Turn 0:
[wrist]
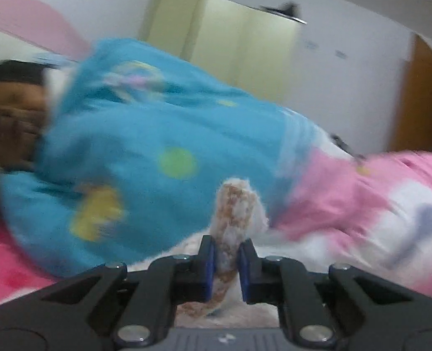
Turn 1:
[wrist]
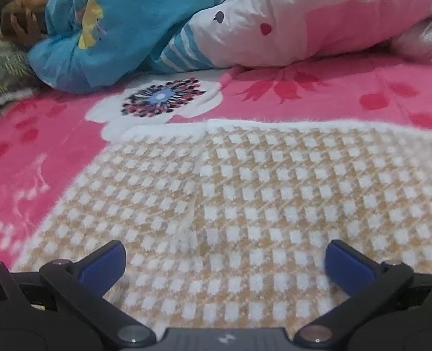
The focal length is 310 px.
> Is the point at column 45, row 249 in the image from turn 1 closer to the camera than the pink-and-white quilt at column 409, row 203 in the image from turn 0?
Yep.
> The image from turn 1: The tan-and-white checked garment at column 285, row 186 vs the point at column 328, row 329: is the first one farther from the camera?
Yep.
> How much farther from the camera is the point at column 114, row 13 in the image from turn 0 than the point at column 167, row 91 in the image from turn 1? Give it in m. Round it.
0.93 m.
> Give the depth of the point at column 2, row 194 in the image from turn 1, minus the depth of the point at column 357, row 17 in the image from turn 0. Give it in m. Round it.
-1.84 m.
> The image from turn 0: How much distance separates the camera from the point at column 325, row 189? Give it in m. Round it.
Approximately 0.56 m.
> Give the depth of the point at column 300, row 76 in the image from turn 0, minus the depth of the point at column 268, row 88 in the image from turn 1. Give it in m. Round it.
1.82 m.
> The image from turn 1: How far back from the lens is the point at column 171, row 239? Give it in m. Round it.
Approximately 0.18 m.
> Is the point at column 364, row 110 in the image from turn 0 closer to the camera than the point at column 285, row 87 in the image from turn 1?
Nope.
